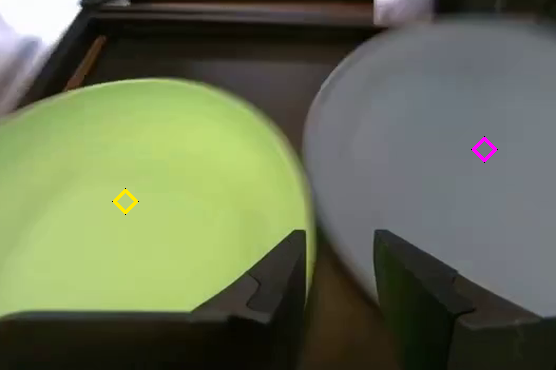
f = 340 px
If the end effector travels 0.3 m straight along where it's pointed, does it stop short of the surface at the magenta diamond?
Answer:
no
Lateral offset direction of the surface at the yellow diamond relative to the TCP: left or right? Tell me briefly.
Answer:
That's left.
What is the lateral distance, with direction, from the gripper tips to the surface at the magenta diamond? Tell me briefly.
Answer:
Should be 0.110 m to the right.
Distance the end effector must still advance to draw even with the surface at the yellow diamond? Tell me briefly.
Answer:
I'd say 0.103 m.
